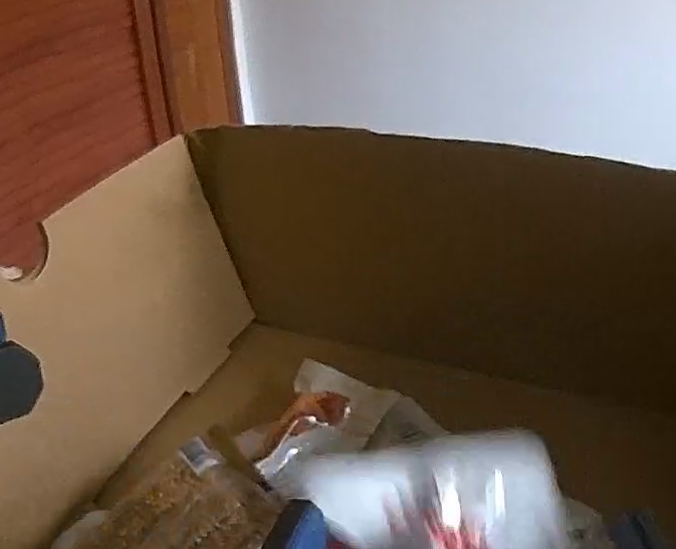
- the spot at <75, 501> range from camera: 26.5 cm
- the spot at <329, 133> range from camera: 28.9 cm
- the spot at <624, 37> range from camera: 152.9 cm
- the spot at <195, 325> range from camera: 33.5 cm
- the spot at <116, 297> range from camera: 29.2 cm
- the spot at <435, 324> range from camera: 31.0 cm
